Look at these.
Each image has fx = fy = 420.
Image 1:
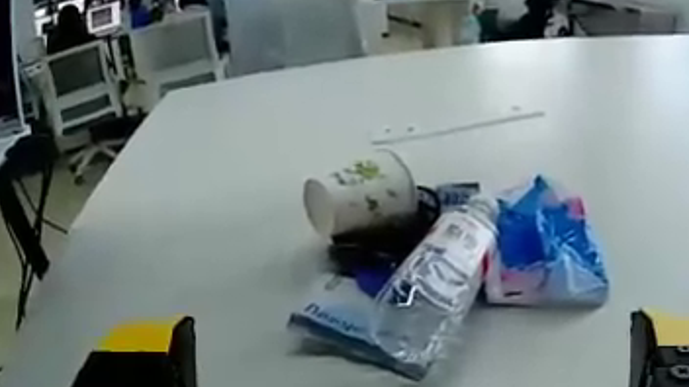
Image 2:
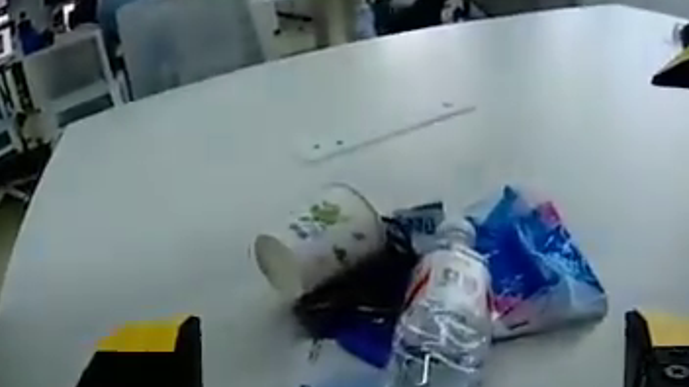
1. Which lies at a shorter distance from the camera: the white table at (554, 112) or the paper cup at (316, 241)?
the paper cup
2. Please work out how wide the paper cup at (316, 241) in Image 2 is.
5.4cm
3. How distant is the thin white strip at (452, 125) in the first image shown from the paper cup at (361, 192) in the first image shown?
32.8cm
